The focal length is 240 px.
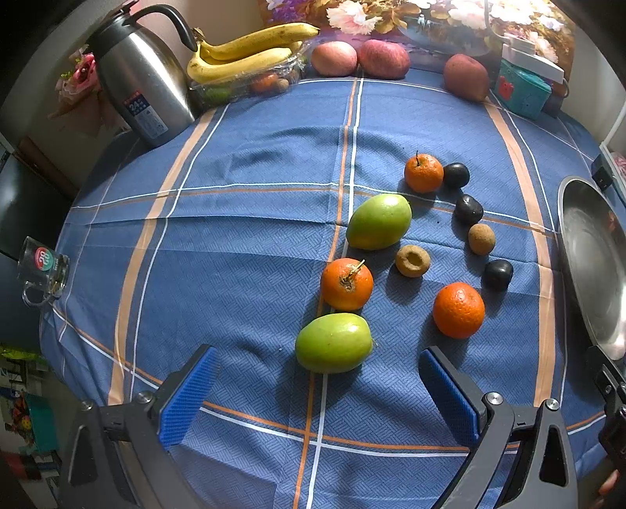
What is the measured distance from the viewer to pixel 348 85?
26.8 centimetres

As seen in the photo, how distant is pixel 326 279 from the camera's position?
16.3cm

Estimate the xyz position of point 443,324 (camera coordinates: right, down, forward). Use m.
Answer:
(0.086, 0.033, 0.145)

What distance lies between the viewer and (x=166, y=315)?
0.661 feet

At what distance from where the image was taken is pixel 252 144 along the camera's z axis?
9.83 inches

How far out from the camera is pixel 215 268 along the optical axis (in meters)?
0.21

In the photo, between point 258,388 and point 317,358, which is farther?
point 258,388

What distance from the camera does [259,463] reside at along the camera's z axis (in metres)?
0.15

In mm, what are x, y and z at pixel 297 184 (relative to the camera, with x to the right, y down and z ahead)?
(-18, -88, 221)

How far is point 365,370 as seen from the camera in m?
0.16

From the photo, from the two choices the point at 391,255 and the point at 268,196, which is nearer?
the point at 391,255

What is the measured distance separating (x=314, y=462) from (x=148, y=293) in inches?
9.03

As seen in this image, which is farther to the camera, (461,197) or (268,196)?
(268,196)

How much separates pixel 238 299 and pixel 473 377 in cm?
20.4

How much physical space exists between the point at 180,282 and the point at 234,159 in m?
0.15

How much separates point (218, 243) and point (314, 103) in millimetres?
226

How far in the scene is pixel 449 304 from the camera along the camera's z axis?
142mm
